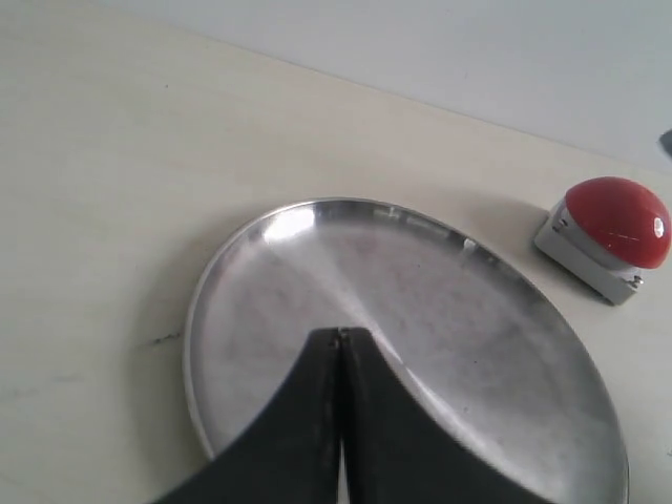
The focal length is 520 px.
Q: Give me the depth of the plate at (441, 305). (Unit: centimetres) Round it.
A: I'd say 35 cm.
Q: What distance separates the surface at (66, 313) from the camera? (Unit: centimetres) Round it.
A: The depth is 26 cm.
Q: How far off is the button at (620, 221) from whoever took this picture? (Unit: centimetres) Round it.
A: About 39 cm.
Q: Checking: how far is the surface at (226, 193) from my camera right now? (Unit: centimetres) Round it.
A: 37 cm or so.
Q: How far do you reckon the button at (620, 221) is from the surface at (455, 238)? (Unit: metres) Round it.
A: Somewhere around 0.12 m.
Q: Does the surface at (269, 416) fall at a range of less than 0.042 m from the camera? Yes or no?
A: No
